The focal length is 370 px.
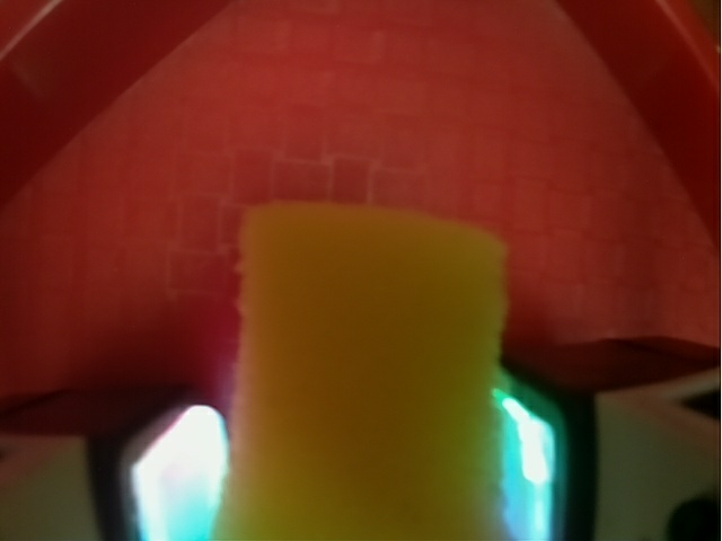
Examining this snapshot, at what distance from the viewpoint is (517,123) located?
77 mm

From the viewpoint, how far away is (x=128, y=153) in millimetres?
71

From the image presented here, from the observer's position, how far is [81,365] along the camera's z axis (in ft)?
0.233

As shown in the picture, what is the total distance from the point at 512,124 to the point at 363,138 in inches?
1.26

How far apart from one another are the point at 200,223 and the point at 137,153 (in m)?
0.019

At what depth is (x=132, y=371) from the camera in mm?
71

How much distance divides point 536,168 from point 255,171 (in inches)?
2.30

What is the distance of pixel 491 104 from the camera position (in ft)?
0.252

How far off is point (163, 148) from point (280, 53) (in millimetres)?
30

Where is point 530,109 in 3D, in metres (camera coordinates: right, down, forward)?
(0.040, -0.036, 0.077)

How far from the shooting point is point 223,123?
73 mm

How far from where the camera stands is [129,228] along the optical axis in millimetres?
72

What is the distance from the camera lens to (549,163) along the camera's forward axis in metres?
0.077

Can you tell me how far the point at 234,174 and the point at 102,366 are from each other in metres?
0.046

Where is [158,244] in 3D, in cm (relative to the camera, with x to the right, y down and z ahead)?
(-3.6, -0.6, 7.2)

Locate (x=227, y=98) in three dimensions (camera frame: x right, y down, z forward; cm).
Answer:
(-2.3, -3.5, 7.3)

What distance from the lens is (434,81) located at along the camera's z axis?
0.249 ft

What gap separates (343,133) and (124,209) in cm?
4.6
